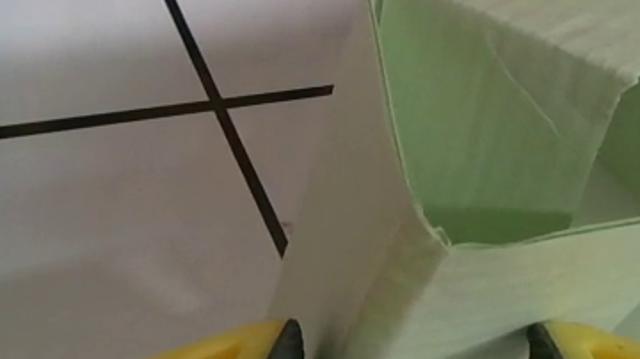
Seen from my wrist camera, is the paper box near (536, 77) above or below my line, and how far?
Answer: Up by 3.8cm.
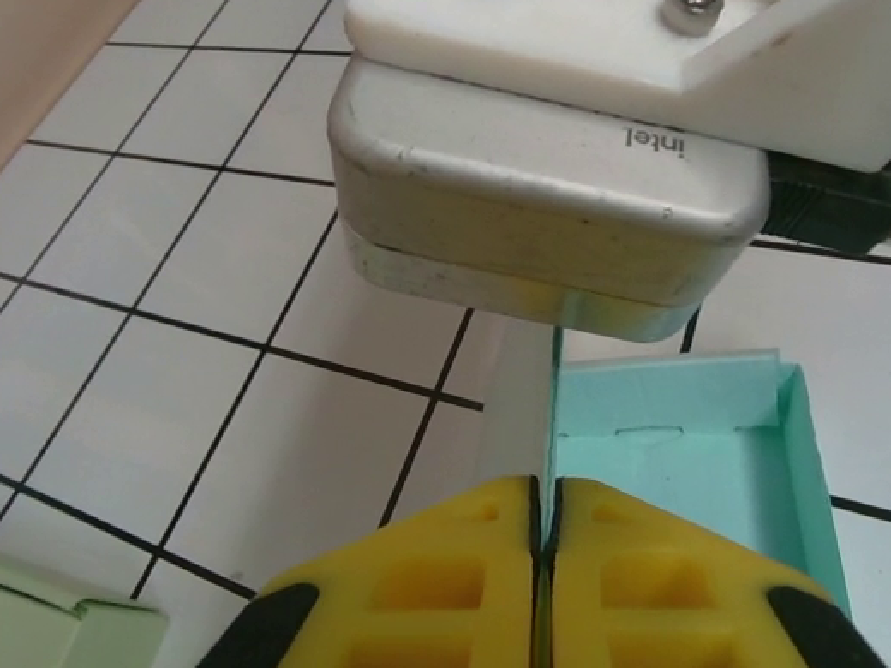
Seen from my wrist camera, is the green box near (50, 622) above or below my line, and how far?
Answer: Down by 15.6cm.
